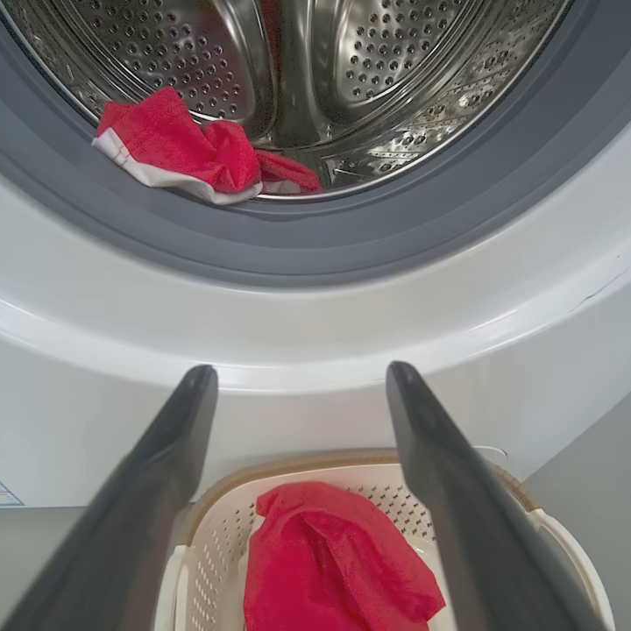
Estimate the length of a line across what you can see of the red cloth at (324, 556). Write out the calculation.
True span ≈ 13.2 cm
Opposite edges: (249, 556), (417, 556)
Span in the image = 417 - 249 = 168 px
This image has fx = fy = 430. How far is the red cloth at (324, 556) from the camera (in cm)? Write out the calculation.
Distance from the camera = focal length · true span / span in the image = 430 · 13.2 / 168 = 33.8 cm
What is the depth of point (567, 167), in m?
0.205
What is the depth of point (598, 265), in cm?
24.4
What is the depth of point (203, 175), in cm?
25.0
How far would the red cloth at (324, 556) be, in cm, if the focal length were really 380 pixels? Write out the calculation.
Distance from the camera = focal length · true span / span in the image = 380 · 13.2 / 168 = 29.9 cm
